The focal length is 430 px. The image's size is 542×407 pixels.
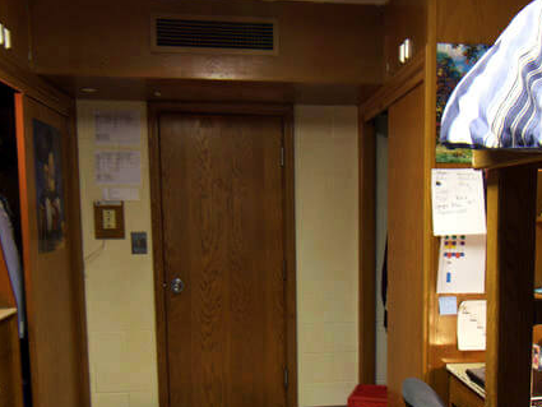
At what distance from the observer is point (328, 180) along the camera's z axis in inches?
114

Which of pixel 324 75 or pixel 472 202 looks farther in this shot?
pixel 324 75

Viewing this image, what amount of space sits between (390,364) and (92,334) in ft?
6.25

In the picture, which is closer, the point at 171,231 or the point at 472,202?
the point at 472,202

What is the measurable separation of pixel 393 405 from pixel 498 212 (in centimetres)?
203

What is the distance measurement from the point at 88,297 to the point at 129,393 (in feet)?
2.23

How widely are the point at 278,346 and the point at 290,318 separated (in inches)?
8.2

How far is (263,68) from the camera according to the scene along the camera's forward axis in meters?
2.40

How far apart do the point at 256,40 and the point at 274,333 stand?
185 centimetres

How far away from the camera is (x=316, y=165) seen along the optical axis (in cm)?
291

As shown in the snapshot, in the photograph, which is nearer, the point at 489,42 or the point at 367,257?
the point at 489,42

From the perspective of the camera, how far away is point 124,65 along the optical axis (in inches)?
95.7

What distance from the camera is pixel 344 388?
2.90m

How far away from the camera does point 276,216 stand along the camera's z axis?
9.64 ft

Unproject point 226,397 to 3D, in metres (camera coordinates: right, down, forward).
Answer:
(-0.27, 1.30, 2.93)

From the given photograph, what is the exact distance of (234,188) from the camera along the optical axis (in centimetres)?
294

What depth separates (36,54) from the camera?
96.4 inches

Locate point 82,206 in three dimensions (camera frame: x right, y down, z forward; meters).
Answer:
(-1.15, 0.02, 2.94)

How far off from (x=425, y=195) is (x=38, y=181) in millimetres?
1961

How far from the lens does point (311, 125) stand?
9.53 ft

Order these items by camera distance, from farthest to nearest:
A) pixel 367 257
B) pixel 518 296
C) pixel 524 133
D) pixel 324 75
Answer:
pixel 367 257 > pixel 324 75 > pixel 518 296 > pixel 524 133

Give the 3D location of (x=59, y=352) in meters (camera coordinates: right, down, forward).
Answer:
(-1.16, 0.85, 2.63)

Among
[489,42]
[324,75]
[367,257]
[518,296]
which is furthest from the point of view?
[367,257]
